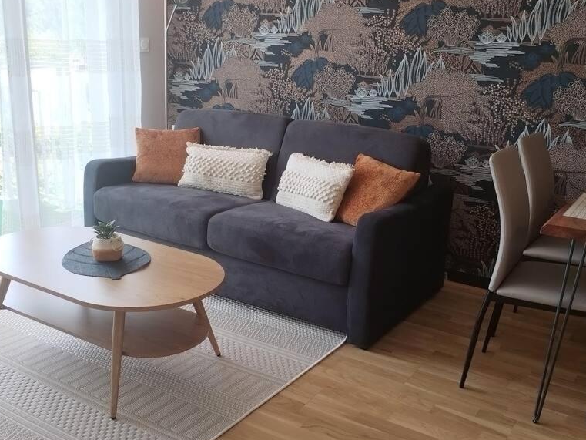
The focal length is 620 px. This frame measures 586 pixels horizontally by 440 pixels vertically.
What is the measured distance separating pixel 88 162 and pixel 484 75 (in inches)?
96.1

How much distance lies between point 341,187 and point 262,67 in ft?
4.49

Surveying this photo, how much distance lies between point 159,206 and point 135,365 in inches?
40.7

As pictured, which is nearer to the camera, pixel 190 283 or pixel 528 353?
pixel 190 283

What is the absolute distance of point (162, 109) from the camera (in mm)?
4725

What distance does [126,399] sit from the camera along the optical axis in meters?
2.38

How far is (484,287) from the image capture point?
3.63 m

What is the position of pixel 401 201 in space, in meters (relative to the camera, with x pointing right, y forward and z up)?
(0.55, 3.13, 0.09)

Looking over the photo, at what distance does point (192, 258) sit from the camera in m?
2.71

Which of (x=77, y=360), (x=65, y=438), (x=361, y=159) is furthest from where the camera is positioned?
(x=361, y=159)

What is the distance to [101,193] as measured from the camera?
3.66 metres

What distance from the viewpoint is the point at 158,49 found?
4.59 meters

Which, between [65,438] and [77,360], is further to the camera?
[77,360]

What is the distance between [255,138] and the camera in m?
3.84

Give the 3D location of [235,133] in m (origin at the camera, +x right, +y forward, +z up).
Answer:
(-0.36, 3.92, 0.54)

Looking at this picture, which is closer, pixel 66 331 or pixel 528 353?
pixel 66 331

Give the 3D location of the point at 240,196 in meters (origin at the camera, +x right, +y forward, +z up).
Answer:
(-0.30, 3.64, 0.14)

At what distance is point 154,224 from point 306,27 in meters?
1.57

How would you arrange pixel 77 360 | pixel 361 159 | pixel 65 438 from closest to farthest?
pixel 65 438
pixel 77 360
pixel 361 159

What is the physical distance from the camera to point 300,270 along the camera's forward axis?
2937 millimetres

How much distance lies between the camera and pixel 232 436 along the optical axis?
218cm

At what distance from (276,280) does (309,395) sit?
0.73 meters

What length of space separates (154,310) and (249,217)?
1.04m
